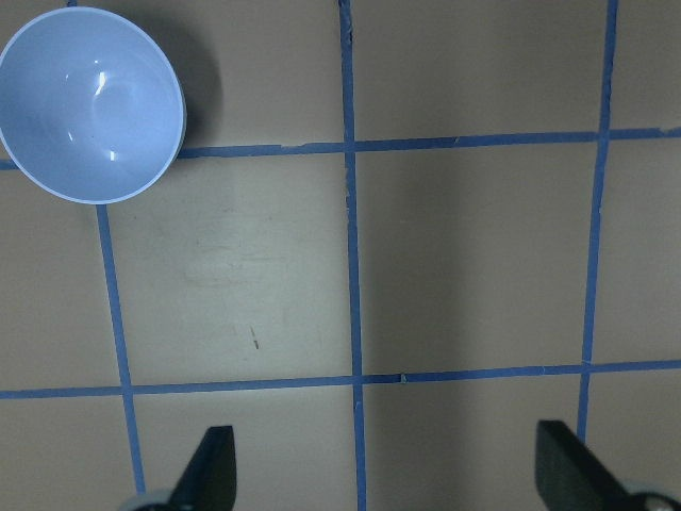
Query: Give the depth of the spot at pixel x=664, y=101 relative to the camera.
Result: approx. 17.9 inches
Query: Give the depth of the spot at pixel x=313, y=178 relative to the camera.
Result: approx. 18.9 inches
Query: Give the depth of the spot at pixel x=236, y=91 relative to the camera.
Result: approx. 18.0 inches
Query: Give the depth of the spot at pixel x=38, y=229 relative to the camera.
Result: approx. 19.2 inches
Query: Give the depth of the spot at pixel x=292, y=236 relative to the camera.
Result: approx. 19.5 inches
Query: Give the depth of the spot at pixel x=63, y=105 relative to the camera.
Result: approx. 17.8 inches
